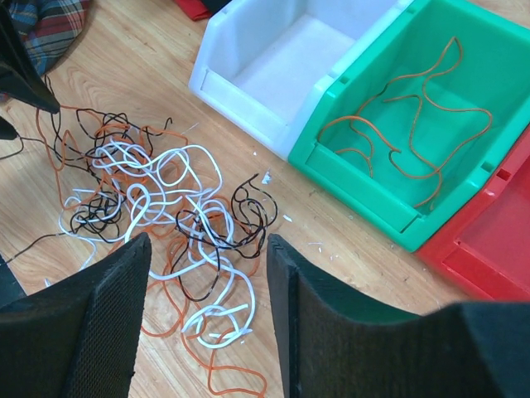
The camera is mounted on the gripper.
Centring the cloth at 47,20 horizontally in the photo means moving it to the right.
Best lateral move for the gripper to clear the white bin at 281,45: left.
